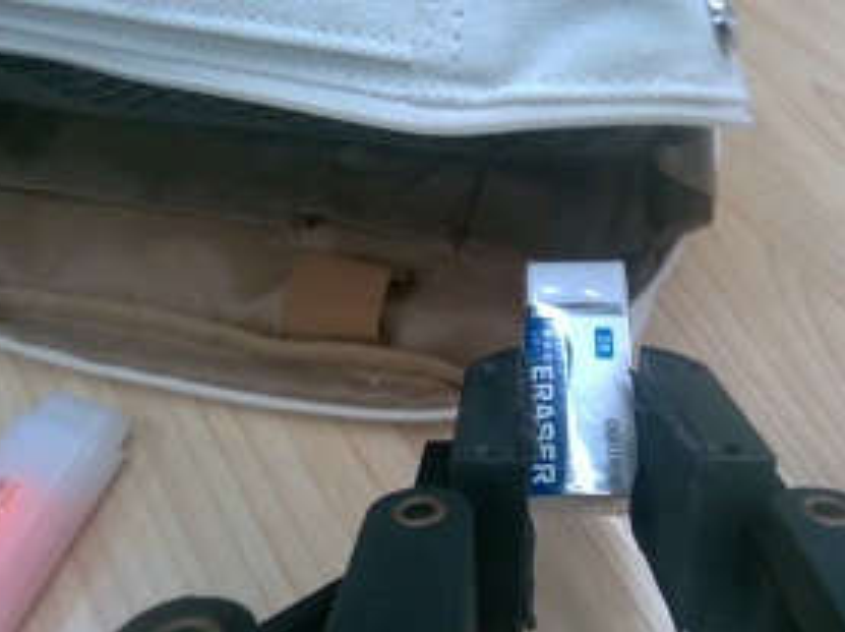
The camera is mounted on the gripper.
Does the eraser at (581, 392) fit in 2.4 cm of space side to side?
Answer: yes
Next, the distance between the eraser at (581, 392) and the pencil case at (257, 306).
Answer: roughly 11 cm
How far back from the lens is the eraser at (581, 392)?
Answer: roughly 9 cm
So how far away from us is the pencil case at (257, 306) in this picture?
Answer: roughly 17 cm
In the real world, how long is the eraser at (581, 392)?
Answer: roughly 4 cm
